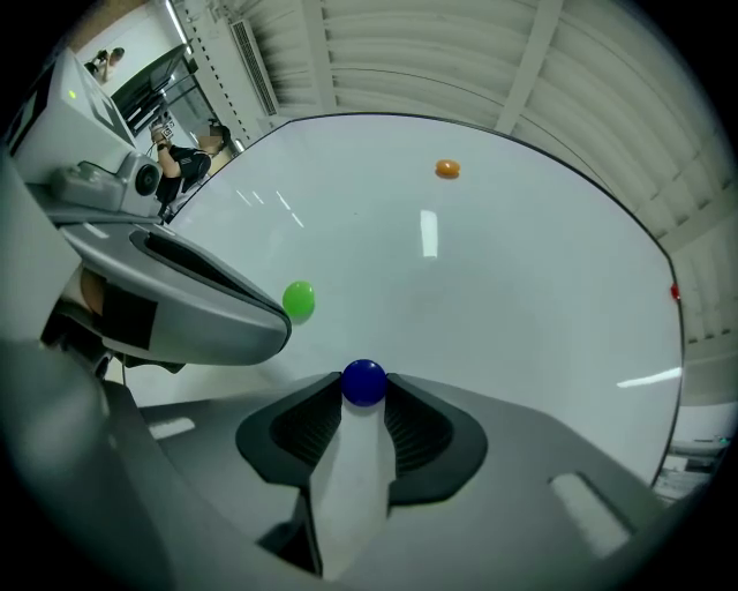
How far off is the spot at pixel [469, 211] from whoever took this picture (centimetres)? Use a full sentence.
The camera is separated from the spot at pixel [469, 211] by 14.9 centimetres.

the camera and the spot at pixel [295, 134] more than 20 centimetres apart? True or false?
true

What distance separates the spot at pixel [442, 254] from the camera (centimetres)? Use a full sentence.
The distance from the camera to the spot at pixel [442, 254] is 13.4 centimetres.

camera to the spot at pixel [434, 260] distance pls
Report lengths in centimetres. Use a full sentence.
The distance between the lens and the spot at pixel [434, 260] is 13.4 centimetres.

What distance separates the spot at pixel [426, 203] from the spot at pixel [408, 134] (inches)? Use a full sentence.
The 3D distance between the spot at pixel [426, 203] and the spot at pixel [408, 134] comes to 8.2 inches.

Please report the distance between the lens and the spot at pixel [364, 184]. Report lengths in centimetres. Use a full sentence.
The camera is separated from the spot at pixel [364, 184] by 19.3 centimetres.

